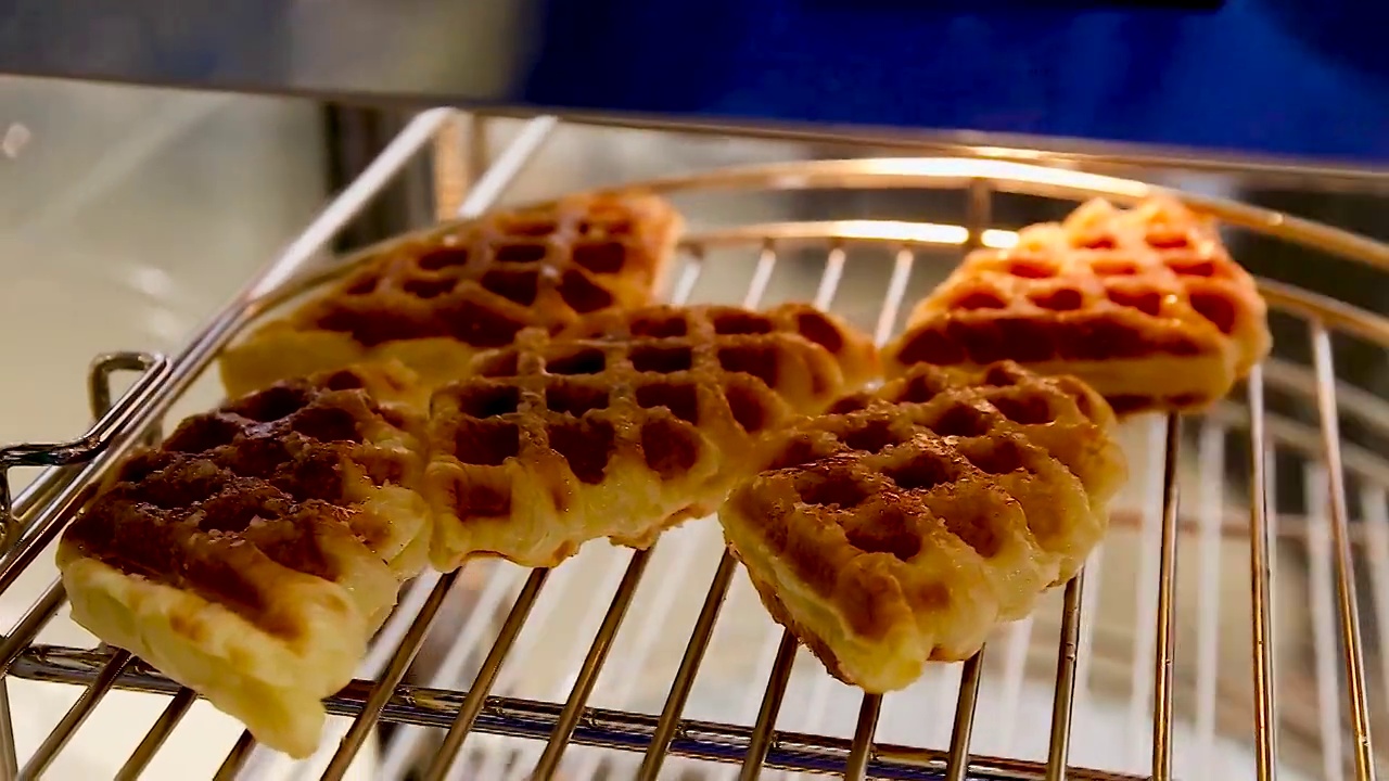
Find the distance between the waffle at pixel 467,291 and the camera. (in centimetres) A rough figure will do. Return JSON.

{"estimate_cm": 52}

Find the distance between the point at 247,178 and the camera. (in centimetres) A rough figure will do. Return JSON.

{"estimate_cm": 61}

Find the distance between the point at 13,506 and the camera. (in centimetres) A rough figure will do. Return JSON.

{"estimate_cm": 43}

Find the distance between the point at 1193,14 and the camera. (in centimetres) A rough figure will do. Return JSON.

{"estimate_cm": 36}

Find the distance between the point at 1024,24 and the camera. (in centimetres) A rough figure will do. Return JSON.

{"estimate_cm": 36}

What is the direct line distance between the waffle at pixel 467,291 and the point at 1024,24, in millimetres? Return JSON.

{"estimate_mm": 195}

